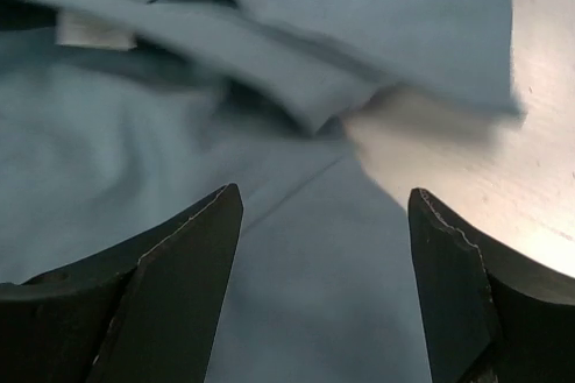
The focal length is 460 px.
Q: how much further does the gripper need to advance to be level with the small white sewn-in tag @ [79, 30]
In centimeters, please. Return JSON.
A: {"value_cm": 14.3}
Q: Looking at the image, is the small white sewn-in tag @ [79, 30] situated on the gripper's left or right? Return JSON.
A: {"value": "left"}
